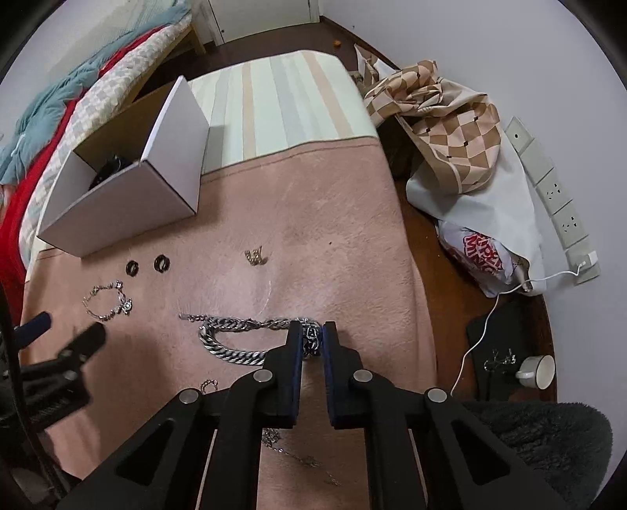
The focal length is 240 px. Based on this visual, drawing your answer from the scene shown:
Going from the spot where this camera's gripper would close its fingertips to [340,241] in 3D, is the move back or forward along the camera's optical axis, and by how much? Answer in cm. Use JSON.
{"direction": "forward", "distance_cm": 2.5}

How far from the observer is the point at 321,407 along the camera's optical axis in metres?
0.123

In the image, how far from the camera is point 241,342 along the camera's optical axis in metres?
0.140

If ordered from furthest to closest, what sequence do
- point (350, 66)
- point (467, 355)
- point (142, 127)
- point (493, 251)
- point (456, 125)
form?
1. point (350, 66)
2. point (467, 355)
3. point (456, 125)
4. point (493, 251)
5. point (142, 127)

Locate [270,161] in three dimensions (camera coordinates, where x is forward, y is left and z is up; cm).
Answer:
(18.2, 3.3, 8.6)

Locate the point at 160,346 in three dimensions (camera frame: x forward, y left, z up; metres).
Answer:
(0.143, 0.110, -0.058)

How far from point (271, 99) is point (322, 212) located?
0.520 ft

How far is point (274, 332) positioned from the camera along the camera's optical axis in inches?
5.53

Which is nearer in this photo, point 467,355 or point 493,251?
point 493,251

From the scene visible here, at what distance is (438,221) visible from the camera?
556mm

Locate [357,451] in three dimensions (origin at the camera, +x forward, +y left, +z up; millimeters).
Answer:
(112, -28, -111)

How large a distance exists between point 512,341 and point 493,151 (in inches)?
19.17

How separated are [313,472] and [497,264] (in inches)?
19.52

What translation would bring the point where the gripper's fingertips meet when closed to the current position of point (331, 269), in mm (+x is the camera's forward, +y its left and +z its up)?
(20, -11, 35)

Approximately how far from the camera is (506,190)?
419 mm

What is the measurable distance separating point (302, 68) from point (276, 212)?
20.9 cm

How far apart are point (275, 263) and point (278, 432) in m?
0.107

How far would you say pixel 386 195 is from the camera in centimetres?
16.3

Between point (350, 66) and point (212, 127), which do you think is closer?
point (212, 127)

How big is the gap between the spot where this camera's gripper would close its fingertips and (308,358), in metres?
0.017

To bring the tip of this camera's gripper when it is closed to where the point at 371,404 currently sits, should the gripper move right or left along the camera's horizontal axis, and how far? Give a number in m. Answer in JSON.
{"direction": "right", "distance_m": 0.017}

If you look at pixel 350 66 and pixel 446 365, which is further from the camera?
pixel 350 66

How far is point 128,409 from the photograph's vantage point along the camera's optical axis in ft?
0.421

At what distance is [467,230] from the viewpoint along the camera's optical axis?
0.462m

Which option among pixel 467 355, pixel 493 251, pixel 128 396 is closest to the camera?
pixel 128 396

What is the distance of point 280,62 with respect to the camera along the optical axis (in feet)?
0.760
